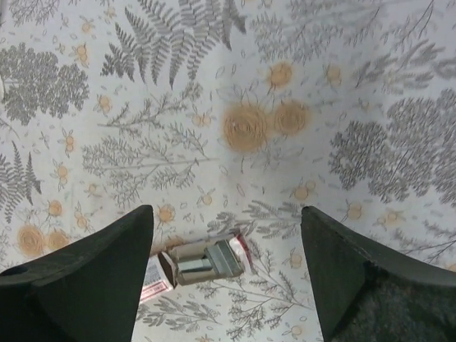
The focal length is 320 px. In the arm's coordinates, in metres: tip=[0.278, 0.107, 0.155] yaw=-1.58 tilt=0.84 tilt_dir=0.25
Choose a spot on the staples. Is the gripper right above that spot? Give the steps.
Staples: at (201, 262)
Where the gripper would land: (274, 183)
Gap right in the picture: about -0.069 m
Gap up in the picture: about -0.080 m
Picture right, in the arm's axes = (cos(yaw), sin(yaw)) = (cos(-1.58), sin(-1.58)) = (-0.009, -1.000)
Picture up, in the arm's axes = (-sin(yaw), cos(yaw)) = (1.000, -0.009)
Move = gap right * picture right + gap up * picture up = -0.069 * (-0.009, -1.000) + (-0.080) * (1.000, -0.009) = (-0.079, 0.070) m
New position = tip + move = (0.278, 0.107) + (-0.079, 0.070) = (0.199, 0.177) m
Distance to move = sqrt((-0.079)^2 + 0.070^2) = 0.106 m
Lined up (within 0.02 m)? 0.106 >= 0.02, so no
